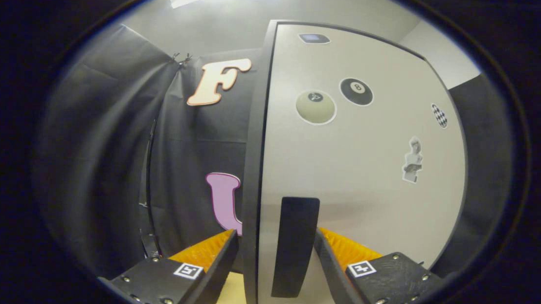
How much distance separates the camera from the cabinet door @ (x=363, y=180), in millimetres?
156mm

How much distance separates the camera from point (x=240, y=125), in millimetres?
589mm

Need to know the nearer one: point (x=196, y=183) or point (x=281, y=162).
point (x=281, y=162)

Along the viewing direction, how far away is point (x=263, y=174), in millimetres?
169mm

Could you work out the distance between the cabinet door @ (x=363, y=180) and point (x=358, y=109), in millimetres?
103mm

what depth is point (x=349, y=79) at
In millimetres, please.
191mm

